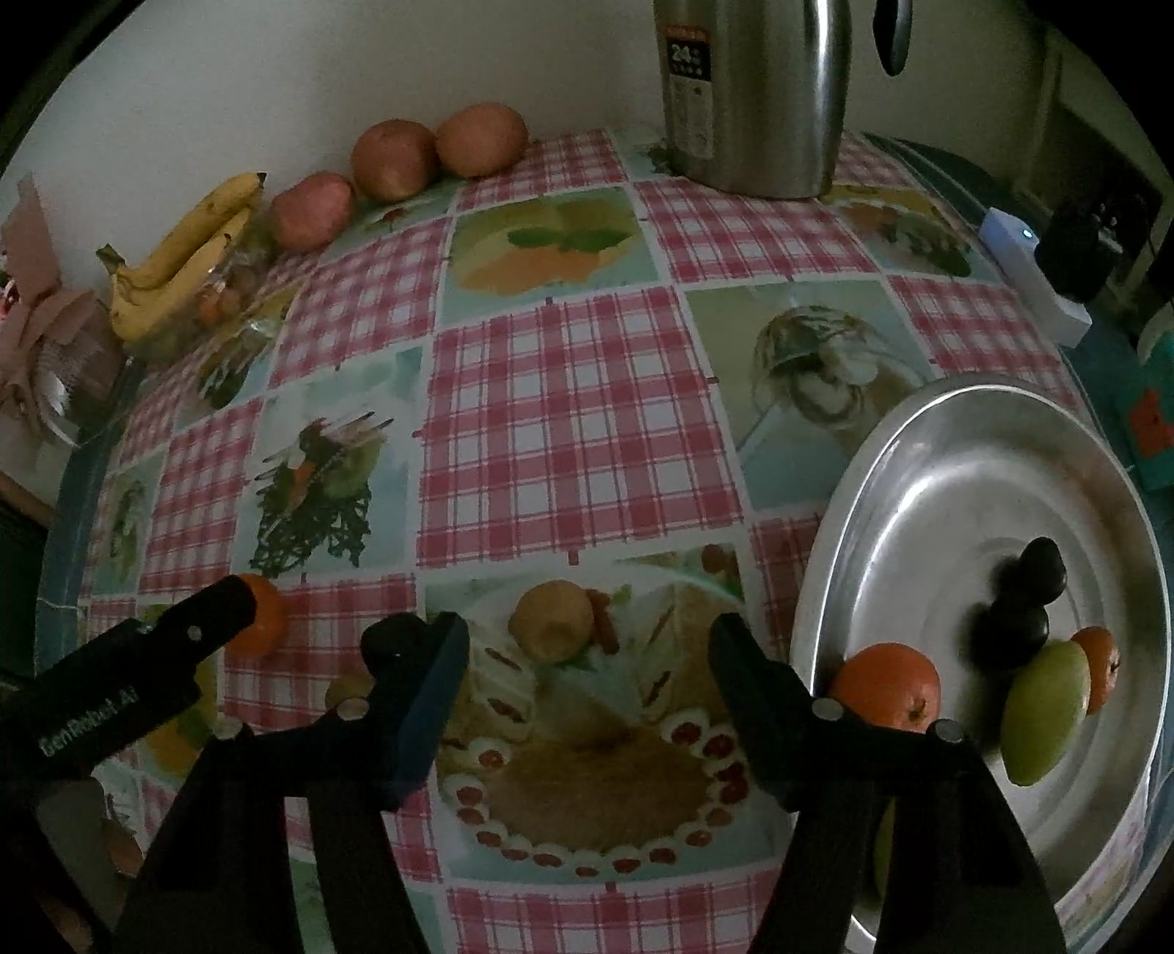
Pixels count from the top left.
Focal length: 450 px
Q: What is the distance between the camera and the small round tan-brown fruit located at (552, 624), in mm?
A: 131 mm
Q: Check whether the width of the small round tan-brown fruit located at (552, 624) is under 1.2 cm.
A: no
